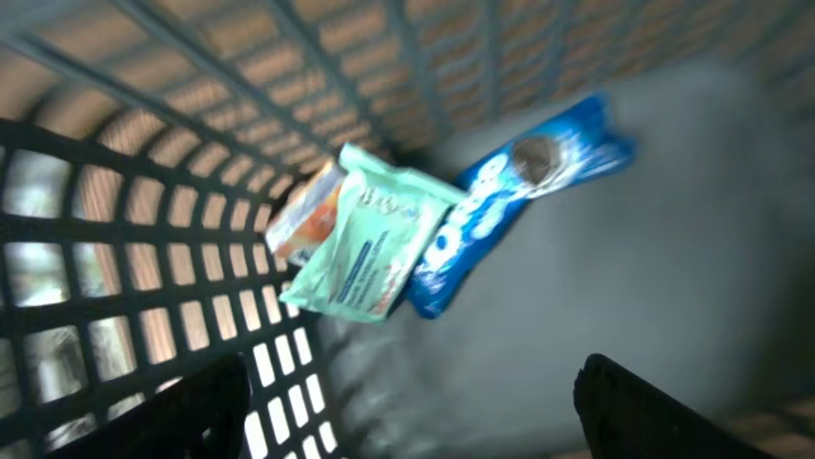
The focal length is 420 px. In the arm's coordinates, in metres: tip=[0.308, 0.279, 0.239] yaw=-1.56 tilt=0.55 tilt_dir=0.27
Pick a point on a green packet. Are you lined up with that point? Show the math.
Green packet: at (395, 203)
Where the gripper would land: (453, 298)
Error right in the image ≈ -0.034 m
Error up in the image ≈ 0.063 m
Image right, in the arm's axes = (cos(yaw), sin(yaw)) = (cos(-1.56), sin(-1.56)) = (0.011, -1.000)
Image up, in the arm's axes = (-sin(yaw), cos(yaw)) = (1.000, 0.011)
Move = error right × image right + error up × image up = -0.034 × (0.011, -1.000) + 0.063 × (1.000, 0.011) = (0.063, 0.035) m
Target = tip + move = (0.308, 0.279) + (0.063, 0.035) = (0.371, 0.314) m
Distance to move = √(0.063² + 0.035²) = 0.072 m
Lined up (within 0.02 m)? 0.072 ≥ 0.02, so no
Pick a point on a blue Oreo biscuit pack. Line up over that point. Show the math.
Blue Oreo biscuit pack: at (567, 152)
Where the gripper would land: (453, 298)
Error right in the image ≈ 0.076 m
Error up in the image ≈ 0.098 m
Image right, in the arm's axes = (cos(yaw), sin(yaw)) = (cos(-1.56), sin(-1.56)) = (0.011, -1.000)
Image up, in the arm's axes = (-sin(yaw), cos(yaw)) = (1.000, 0.011)
Move = error right × image right + error up × image up = 0.076 × (0.011, -1.000) + 0.098 × (1.000, 0.011) = (0.099, -0.075) m
Target = tip + move = (0.308, 0.279) + (0.099, -0.075) = (0.407, 0.204) m
Distance to move = √(0.099² + (-0.075)²) = 0.124 m
Lined up before the move (within 0.02 m)? 0.124 ≥ 0.02, so no
